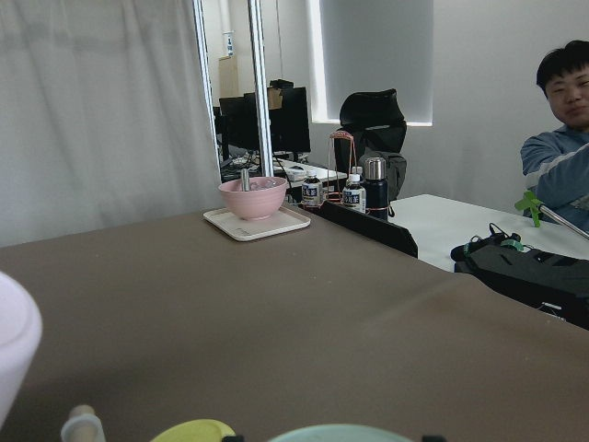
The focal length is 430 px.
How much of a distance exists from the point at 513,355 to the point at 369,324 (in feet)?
0.63

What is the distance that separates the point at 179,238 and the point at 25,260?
36.2 centimetres

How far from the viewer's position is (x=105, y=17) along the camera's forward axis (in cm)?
168.9

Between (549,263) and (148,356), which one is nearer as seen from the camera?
(148,356)

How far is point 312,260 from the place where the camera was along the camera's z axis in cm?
89.6

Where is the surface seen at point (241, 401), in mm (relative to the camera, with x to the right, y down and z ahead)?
(-63, 211, 495)

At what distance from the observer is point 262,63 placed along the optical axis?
53.46 inches

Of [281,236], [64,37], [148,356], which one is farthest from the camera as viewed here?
[64,37]

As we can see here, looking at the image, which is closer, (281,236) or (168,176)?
(281,236)

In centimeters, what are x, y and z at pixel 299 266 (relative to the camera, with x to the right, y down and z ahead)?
(0.8, 9.6, 86.8)

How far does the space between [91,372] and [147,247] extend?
509mm

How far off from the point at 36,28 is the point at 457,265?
169.9 cm

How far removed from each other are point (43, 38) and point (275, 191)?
1.16 meters

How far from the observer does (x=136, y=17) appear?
1.74 meters

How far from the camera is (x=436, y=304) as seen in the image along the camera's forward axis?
0.68 metres

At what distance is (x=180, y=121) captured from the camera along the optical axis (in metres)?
1.89

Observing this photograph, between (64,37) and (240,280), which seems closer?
(240,280)

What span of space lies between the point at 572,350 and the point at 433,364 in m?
0.18

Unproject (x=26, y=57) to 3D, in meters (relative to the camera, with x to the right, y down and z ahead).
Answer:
(-1.010, -0.608, 1.588)

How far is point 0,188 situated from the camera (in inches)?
63.53

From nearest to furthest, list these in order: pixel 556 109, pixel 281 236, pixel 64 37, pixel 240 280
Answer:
pixel 240 280 → pixel 281 236 → pixel 556 109 → pixel 64 37

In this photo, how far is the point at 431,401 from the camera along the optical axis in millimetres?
474

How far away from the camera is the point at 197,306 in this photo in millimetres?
734
